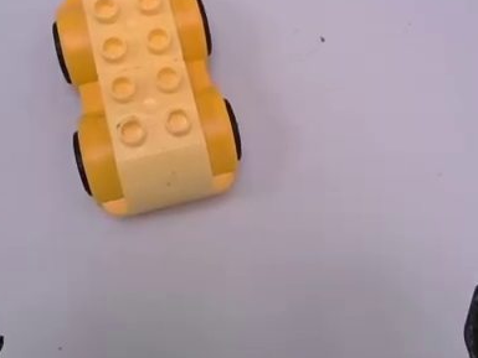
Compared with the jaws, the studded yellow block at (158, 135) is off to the left.
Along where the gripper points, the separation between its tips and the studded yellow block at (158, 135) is 8.0 centimeters.
